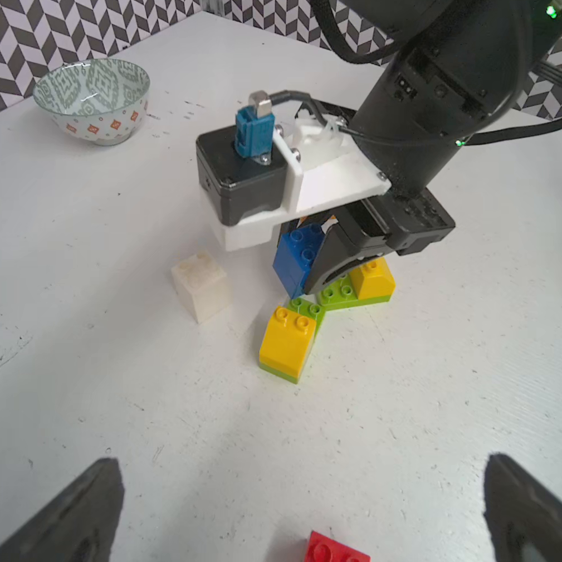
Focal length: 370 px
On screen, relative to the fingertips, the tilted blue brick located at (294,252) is higher.
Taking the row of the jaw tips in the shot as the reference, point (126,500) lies below it.
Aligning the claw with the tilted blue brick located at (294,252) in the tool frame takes 1.1 cm to the right and 3.4 cm down.
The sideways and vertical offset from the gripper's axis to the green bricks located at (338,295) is 4.9 cm to the right and 8.4 cm down.
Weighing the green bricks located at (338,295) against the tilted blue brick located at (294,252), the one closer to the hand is the tilted blue brick.
